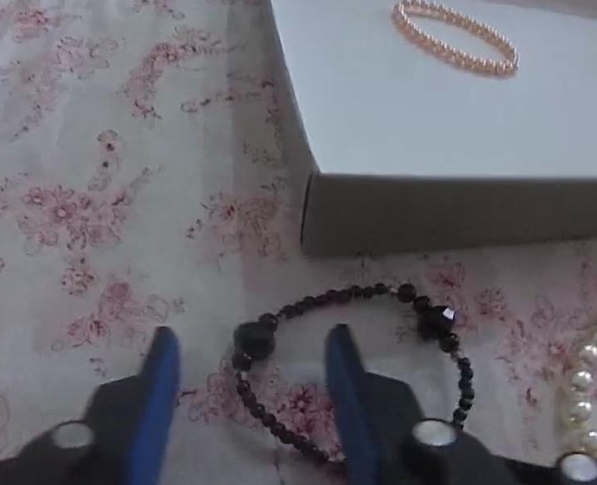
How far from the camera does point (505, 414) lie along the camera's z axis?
0.12m

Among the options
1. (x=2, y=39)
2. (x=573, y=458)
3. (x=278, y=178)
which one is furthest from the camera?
(x=2, y=39)

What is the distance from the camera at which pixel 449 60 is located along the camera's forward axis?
221 mm

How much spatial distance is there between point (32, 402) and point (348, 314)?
9.0 centimetres

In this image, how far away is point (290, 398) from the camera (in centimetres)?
12.5

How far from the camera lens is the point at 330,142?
18.0 centimetres

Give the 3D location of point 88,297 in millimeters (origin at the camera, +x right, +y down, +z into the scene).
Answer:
(-60, 16, 135)

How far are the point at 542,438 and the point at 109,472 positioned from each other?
0.11 meters

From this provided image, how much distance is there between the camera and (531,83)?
21.9 centimetres

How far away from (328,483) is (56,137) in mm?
154

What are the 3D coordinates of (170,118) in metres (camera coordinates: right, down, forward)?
(-0.049, -0.047, 0.183)

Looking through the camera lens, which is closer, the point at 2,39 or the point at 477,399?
the point at 477,399

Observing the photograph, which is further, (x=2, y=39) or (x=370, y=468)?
(x=2, y=39)

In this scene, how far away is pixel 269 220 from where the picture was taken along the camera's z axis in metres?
0.16

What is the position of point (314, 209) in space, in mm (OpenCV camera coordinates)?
(4, -9, 131)

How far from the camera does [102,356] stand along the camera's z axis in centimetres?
12.5

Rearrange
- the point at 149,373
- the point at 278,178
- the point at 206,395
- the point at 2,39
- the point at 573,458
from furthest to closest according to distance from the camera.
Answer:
the point at 2,39 > the point at 278,178 > the point at 206,395 > the point at 149,373 > the point at 573,458

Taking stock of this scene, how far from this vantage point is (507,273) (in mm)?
153

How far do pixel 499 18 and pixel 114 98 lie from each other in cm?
21.9

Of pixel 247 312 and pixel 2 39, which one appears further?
pixel 2 39

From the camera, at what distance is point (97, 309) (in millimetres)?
133

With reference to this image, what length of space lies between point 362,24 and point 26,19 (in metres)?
0.18

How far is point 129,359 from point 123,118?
0.10m
